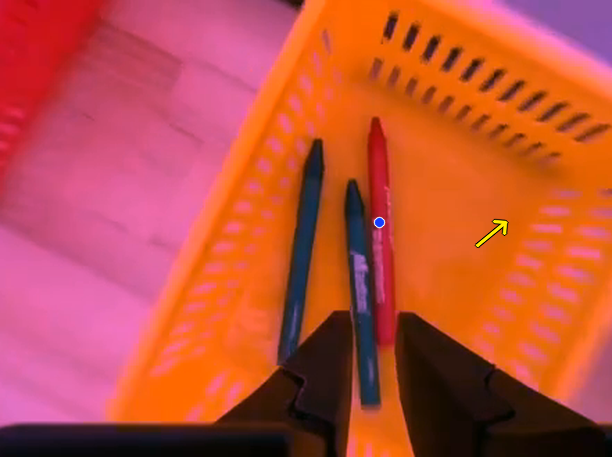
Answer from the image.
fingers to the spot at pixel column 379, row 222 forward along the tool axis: 7.0 centimetres
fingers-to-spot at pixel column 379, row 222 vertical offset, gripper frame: 0.5 centimetres up
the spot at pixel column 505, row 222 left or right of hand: right
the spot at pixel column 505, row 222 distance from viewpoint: 17.7 centimetres
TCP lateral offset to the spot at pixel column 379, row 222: 0.7 centimetres right
